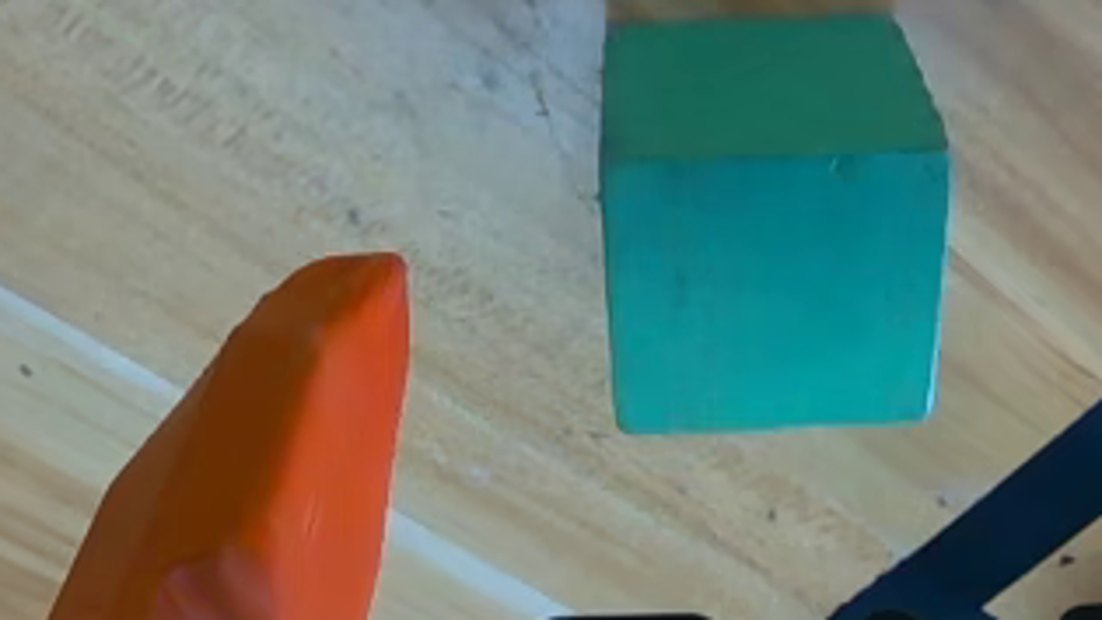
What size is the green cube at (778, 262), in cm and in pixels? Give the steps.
Real size ≈ 5.4 cm
Opposite edges: (771, 23), (784, 426)
Size in the image = √((784 - 771)² + (426 - 23)²) = 403 px
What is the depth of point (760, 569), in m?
0.244
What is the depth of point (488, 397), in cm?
22.2
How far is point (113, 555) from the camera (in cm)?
9.6
